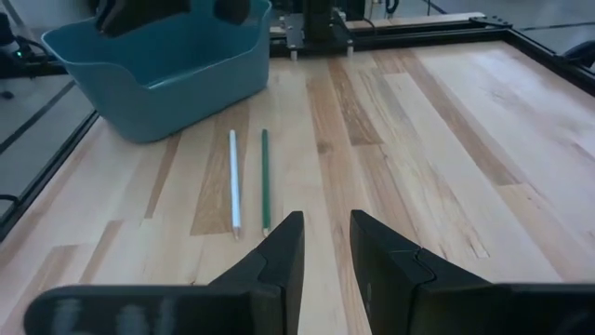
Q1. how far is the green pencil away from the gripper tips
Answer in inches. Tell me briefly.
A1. Straight-line range from the fingertips to the green pencil: 12.0 in.

